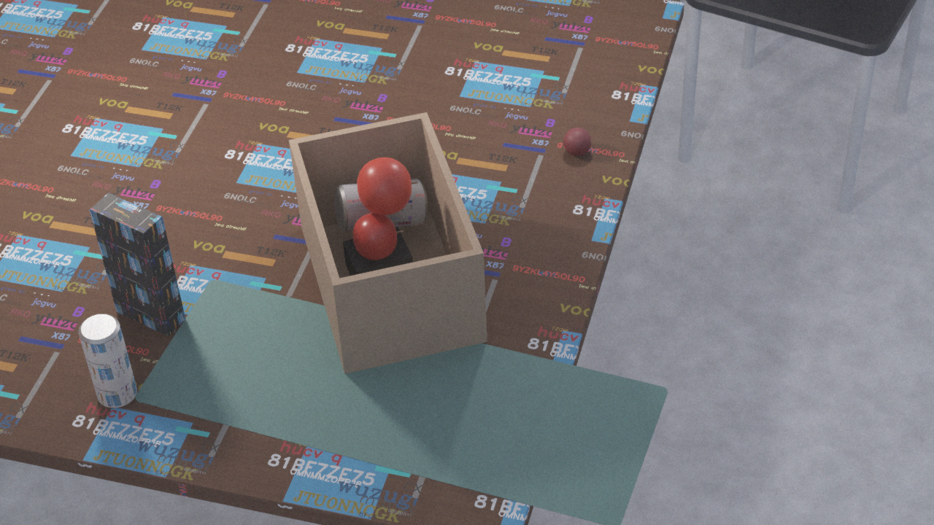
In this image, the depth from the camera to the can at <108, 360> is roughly two hundred fifteen centimetres.
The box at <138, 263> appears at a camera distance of two hundred twenty-two centimetres.
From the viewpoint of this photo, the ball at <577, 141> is two hundred fifty-two centimetres away.
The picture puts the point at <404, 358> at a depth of two hundred twenty-six centimetres.
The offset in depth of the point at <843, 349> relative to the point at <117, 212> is one hundred seventeen centimetres.
